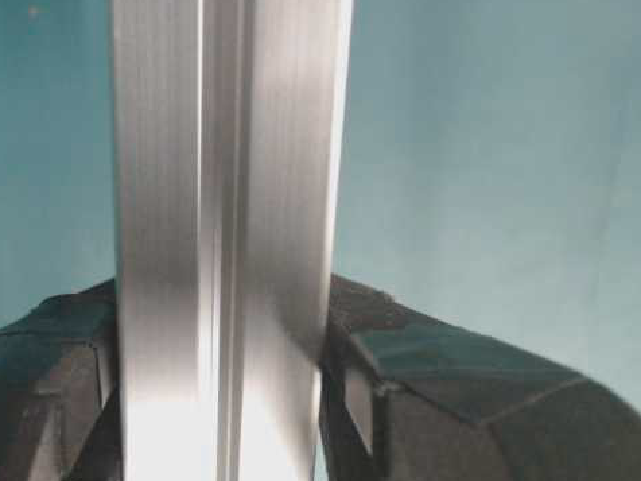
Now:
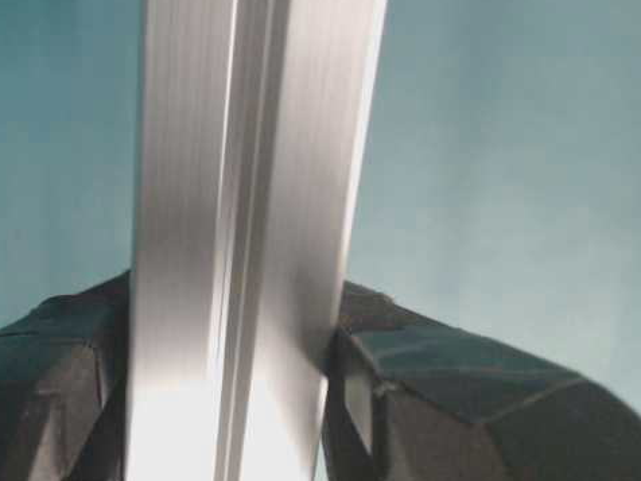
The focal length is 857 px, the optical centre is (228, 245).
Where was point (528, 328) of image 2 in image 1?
[503, 334]
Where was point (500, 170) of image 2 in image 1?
[462, 180]
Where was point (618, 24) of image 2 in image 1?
[565, 32]
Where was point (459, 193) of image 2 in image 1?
[424, 204]
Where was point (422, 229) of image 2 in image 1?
[390, 242]
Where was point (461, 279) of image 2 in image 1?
[433, 289]
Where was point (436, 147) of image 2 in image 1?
[398, 161]
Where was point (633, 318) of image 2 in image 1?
[607, 319]
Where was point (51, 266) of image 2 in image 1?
[33, 297]
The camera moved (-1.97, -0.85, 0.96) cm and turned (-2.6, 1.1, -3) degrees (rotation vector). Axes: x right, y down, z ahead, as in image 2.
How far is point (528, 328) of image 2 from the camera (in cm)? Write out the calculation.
In image 1: (503, 334)
Lens distortion: small
Corrected for the turn = (503, 334) rotated by (2.6, -1.1, 3) degrees = (480, 308)
Parallax in x = 480 - 528 = -48 px
Pixels from centre = 480 - 228 = 252 px
Depth = (focal length * move right - pixels from centre * move ahead) / parallax = (857 * (-1.97) - 252 * 0.96) / (-48) = (-1688.29 - 241.92) / (-48) = -1930.21 / (-48) = 40.2 cm
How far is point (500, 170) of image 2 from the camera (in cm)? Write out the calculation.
In image 1: (462, 180)
Lens distortion: small
Corrected for the turn = (462, 180) rotated by (2.6, -1.1, 3) degrees = (449, 153)
Parallax in x = 449 - 500 = -51 px
Pixels from centre = 449 - 228 = 221 px
Depth = (focal length * move right - pixels from centre * move ahead) / parallax = (857 * (-1.97) - 221 * 0.96) / (-51) = (-1688.29 - 212.16) / (-51) = -1900.45 / (-51) = 37.3 cm
